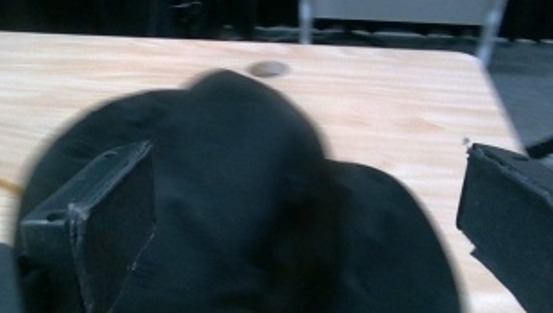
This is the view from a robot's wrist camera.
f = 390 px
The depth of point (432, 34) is 2053 millimeters.
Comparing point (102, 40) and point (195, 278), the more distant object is point (102, 40).
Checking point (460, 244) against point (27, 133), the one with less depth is point (460, 244).
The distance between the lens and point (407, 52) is 500 millimeters.
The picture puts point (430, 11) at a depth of 1577 millimeters.
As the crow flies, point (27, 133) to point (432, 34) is 2082 millimeters.
